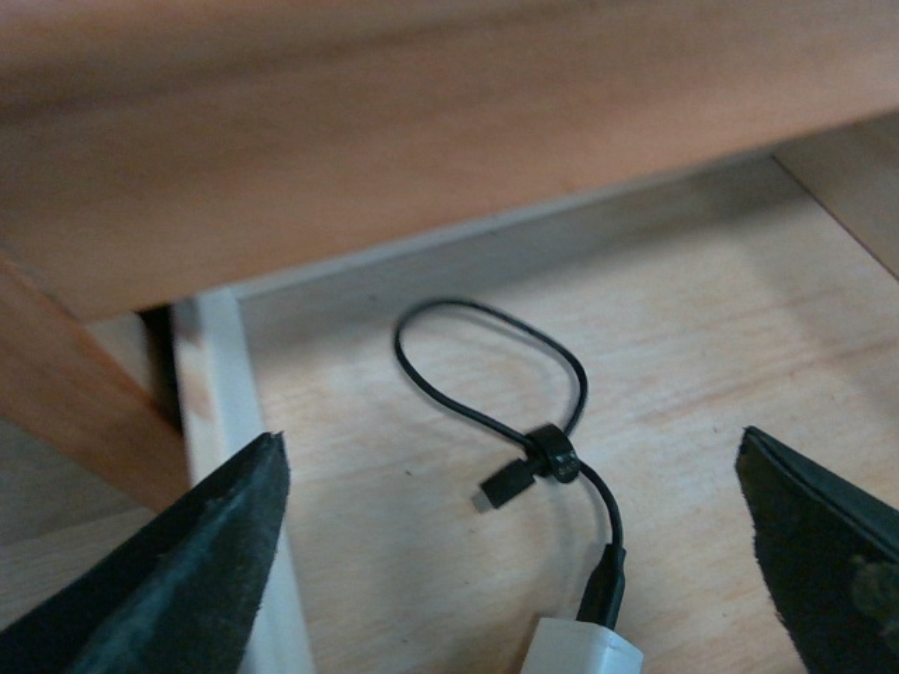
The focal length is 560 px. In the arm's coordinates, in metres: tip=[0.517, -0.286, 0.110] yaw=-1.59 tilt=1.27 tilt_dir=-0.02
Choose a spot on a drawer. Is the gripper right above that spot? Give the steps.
Drawer: pixel (719, 308)
Going straight down, the gripper lands at: (470, 661)
Offset right in the picture ≈ 0.135 m
Offset up in the picture ≈ 0.163 m
Picture right, in the arm's axes = (cos(yaw), sin(yaw)) = (cos(-1.59), sin(-1.59)) = (-0.019, -1.000)
Picture up, in the arm's axes = (-sin(yaw), cos(yaw)) = (1.000, -0.019)
Move = offset right · picture right + offset up · picture up = 0.135 · (-0.019, -1.000) + 0.163 · (1.000, -0.019) = (0.160, -0.138) m
New position = tip + move = (0.517, -0.286) + (0.160, -0.138) = (0.677, -0.424) m
Distance to move = √(0.160² + (-0.138)²) = 0.211 m
Lined up (within 0.02 m)? 0.211 ≥ 0.02, so no
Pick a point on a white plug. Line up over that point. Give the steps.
White plug: pixel (566, 646)
Going straight down, the gripper lands at: (470, 661)
Offset right in the picture ≈ 0.032 m
Offset up in the picture ≈ 0.000 m
Picture right, in the arm's axes = (cos(yaw), sin(yaw)) = (cos(-1.59), sin(-1.59)) = (-0.019, -1.000)
Picture up, in the arm's axes = (-sin(yaw), cos(yaw)) = (1.000, -0.019)
Move = offset right · picture right + offset up · picture up = 0.032 · (-0.019, -1.000) + 0.000 · (1.000, -0.019) = (-0.001, -0.032) m
New position = tip + move = (0.517, -0.286) + (-0.001, -0.032) = (0.516, -0.318) m
Distance to move = √((-0.001)² + (-0.032)²) = 0.032 m
Already lined up (within 0.02 m)? 0.032 ≥ 0.02, so no
